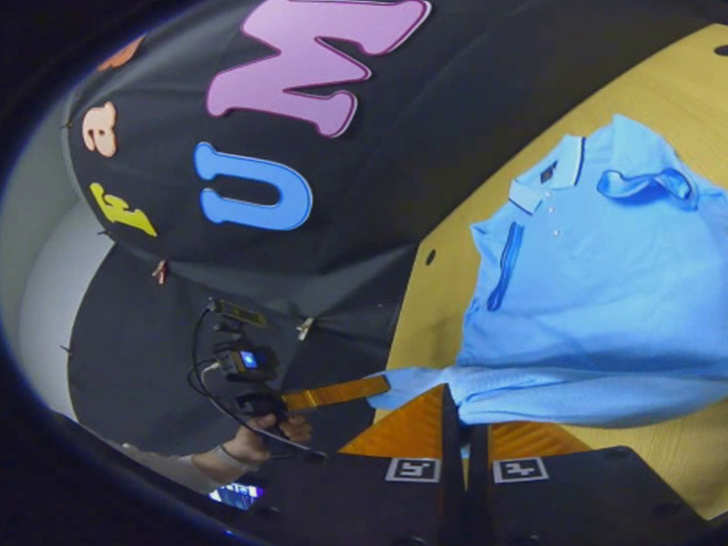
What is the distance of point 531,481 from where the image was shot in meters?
0.056

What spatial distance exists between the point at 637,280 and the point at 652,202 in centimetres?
9.1

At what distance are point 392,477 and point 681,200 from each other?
0.978 ft

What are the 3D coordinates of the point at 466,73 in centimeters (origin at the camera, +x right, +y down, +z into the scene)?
(13.8, -36.8, 39.6)

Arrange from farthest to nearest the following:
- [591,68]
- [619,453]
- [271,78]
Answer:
[271,78] → [591,68] → [619,453]

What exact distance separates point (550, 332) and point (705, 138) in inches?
11.05

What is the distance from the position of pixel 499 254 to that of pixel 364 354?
81.5 cm

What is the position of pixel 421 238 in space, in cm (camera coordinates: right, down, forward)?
(16.0, -11.0, 87.0)

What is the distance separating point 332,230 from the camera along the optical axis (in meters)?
0.810

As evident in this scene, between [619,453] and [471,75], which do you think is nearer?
[619,453]

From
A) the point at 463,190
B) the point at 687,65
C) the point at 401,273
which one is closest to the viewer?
the point at 687,65

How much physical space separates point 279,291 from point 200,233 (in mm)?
329

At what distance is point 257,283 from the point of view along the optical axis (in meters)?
0.986

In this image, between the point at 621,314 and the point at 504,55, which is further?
the point at 504,55

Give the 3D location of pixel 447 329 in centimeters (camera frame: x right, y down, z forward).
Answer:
(15.5, 12.3, 57.2)

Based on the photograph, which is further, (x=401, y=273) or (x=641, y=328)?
(x=401, y=273)

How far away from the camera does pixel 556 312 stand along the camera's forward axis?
27.4cm

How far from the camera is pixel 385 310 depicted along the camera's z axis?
102.3cm

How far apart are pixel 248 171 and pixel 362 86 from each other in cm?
34.8

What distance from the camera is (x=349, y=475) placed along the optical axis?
7.2cm

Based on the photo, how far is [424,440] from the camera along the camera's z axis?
9.4 cm

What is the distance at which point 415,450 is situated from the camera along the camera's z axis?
88mm

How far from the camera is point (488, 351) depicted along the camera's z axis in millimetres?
354
